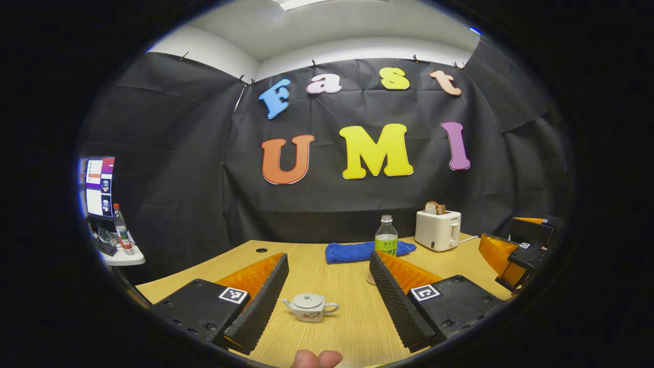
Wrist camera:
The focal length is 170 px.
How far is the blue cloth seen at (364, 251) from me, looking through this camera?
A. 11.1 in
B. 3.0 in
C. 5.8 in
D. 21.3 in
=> D.
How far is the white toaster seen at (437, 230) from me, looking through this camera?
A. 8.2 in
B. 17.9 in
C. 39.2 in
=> B.
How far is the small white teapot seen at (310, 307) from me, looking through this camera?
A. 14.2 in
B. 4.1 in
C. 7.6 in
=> C.
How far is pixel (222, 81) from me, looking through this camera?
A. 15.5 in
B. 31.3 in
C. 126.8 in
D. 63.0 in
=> B.
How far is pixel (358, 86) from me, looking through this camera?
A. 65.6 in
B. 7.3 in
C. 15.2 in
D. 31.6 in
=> D.
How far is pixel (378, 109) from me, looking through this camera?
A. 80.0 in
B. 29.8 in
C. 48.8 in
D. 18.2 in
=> B.
